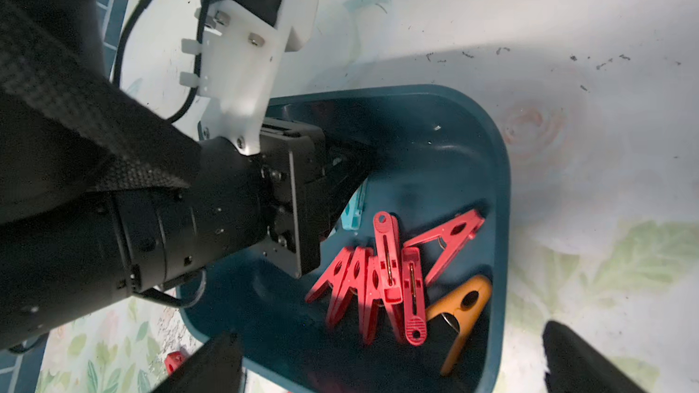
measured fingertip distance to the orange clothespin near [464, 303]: 11.5 centimeters.
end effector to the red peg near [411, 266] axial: 10.1 centimeters.
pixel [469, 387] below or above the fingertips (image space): Below.
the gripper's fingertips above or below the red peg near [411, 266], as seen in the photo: Below.
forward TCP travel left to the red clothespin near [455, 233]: 10.4 centimeters.
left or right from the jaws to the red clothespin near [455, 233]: Right.
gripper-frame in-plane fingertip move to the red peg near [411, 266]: Right 1.8 centimeters and down 6.9 centimeters.
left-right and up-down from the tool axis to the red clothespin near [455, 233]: Right 4.6 centimeters and down 4.5 centimeters.
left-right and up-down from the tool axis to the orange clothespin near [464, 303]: Right 4.9 centimeters and down 7.2 centimeters.
